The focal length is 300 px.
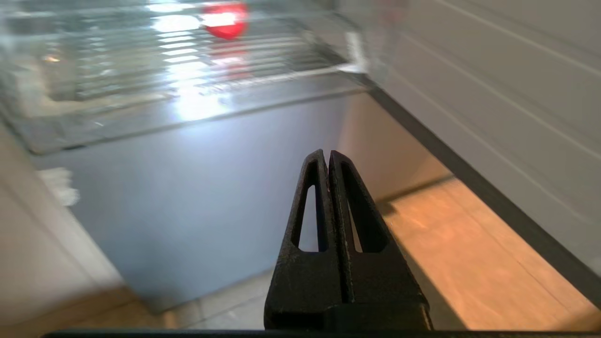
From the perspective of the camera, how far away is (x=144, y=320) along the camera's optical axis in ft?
3.241

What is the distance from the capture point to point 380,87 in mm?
478

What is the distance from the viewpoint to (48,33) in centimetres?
45.6

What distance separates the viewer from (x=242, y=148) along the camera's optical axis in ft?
2.302

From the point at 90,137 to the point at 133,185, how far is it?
0.140m

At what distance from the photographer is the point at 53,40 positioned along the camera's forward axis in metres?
0.458

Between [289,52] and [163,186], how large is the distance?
15.44 inches

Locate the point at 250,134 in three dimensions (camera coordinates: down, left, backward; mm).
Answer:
(-77, 112, -685)

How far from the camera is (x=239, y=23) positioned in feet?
1.762

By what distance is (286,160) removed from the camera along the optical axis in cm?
79.8

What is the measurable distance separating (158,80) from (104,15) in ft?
0.399

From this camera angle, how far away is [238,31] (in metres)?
0.546

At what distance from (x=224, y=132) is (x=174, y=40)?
0.654 feet

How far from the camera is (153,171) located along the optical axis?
0.629m

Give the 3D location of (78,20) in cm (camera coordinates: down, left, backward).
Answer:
(-23.0, 34.4, -46.9)

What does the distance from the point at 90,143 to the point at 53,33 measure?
0.176 meters

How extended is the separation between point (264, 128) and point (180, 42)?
24.6 cm

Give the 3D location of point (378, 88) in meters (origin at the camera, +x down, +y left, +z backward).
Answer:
(-0.129, -0.125, -0.483)
